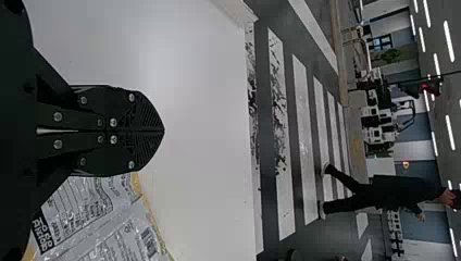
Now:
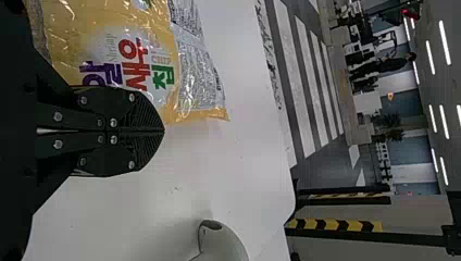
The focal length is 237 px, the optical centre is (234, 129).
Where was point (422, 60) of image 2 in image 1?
[441, 132]
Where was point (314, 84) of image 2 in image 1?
[325, 145]
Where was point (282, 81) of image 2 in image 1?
[291, 141]
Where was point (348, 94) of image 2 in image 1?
[361, 156]
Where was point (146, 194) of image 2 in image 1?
out of view
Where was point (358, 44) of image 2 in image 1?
[375, 107]
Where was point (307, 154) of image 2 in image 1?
[308, 221]
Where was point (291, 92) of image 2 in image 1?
[299, 153]
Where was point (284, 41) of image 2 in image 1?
[298, 101]
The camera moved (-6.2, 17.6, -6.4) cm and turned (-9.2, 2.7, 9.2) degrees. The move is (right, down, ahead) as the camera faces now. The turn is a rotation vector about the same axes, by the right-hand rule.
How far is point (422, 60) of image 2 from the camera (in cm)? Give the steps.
Match in image 1: (441, 132)
Lens distortion: small
With the camera's turn undone = (441, 132) rotated by (9.2, -2.7, -9.2) degrees = (421, 63)
Shift in y = 63 - 60 = 3 px, too small to triangulate
Estimated depth: about 968.9 cm
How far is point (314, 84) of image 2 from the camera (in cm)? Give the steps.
Match in image 1: (325, 145)
Lens distortion: small
With the camera's turn undone = (325, 145) rotated by (9.2, -2.7, -9.2) degrees = (311, 93)
Shift in y = 93 - 84 = 9 px, too small to triangulate
Estimated depth: about 422.8 cm
